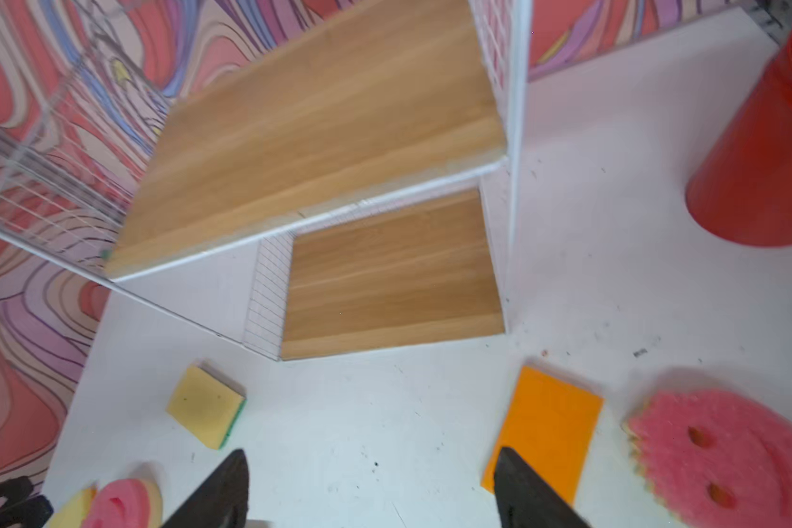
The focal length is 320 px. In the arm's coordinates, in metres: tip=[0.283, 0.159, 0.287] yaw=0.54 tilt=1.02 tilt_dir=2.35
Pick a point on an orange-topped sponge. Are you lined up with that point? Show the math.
Orange-topped sponge: at (553, 412)
Spot straight below the gripper: (470, 472)
Gap right in the image ≈ 0.086 m
Gap up in the image ≈ 0.048 m
Image right, in the arm's axes = (cos(yaw), sin(yaw)) = (cos(0.54), sin(0.54)) = (0.858, 0.514)
Image up, in the arm's axes = (-sin(yaw), cos(yaw)) = (-0.514, 0.858)
Move = gap right × image right + gap up × image up = 0.086 × (0.858, 0.514) + 0.048 × (-0.514, 0.858) = (0.049, 0.085) m
Target = tip + move = (0.283, 0.159) + (0.049, 0.085) = (0.332, 0.244) m
Distance to move = √(0.049² + 0.085²) = 0.098 m
Lined up (within 0.02 m)? 0.098 ≥ 0.02, so no
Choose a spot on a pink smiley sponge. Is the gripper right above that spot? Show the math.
Pink smiley sponge: at (731, 466)
Spot straight below the gripper: (470, 472)
Gap right in the image ≈ 0.187 m
Gap up in the image ≈ 0.005 m
Image right, in the arm's axes = (cos(yaw), sin(yaw)) = (cos(0.54), sin(0.54)) = (0.858, 0.514)
Image up, in the arm's axes = (-sin(yaw), cos(yaw)) = (-0.514, 0.858)
Move = gap right × image right + gap up × image up = 0.187 × (0.858, 0.514) + 0.005 × (-0.514, 0.858) = (0.158, 0.100) m
Target = tip + move = (0.283, 0.159) + (0.158, 0.100) = (0.441, 0.259) m
Distance to move = √(0.158² + 0.100²) = 0.187 m
Lined up (within 0.02 m)? 0.187 ≥ 0.02, so no
